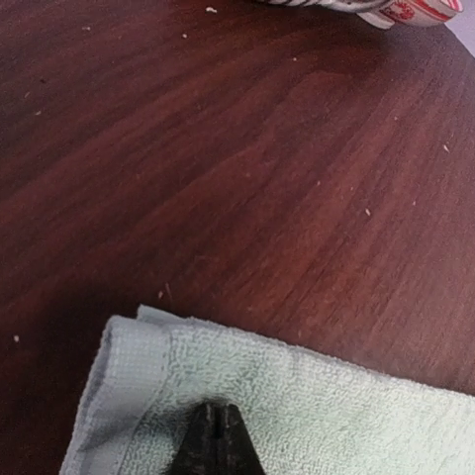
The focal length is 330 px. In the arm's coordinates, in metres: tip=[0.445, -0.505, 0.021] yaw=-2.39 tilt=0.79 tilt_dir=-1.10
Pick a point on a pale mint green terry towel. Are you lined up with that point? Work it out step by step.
Pale mint green terry towel: pixel (322, 415)
Where the gripper would land if it went straight down: (216, 420)
Error right in the image: about 0.039 m
Error up in the image: about -0.004 m
Image right, in the arm's axes = (cos(yaw), sin(yaw)) = (cos(-2.39), sin(-2.39)) = (-0.731, -0.683)
Image up, in the arm's axes = (-sin(yaw), cos(yaw)) = (0.683, -0.731)
Move = error right * image right + error up * image up = 0.039 * (-0.731, -0.683) + (-0.004) * (0.683, -0.731) = (-0.031, -0.024) m
Goal = tip + move = (0.445, -0.505) + (-0.031, -0.024) = (0.414, -0.529) m
Distance to move = sqrt((-0.031)^2 + (-0.024)^2) = 0.039 m
Lined up (within 0.02 m)? 0.039 >= 0.02, so no
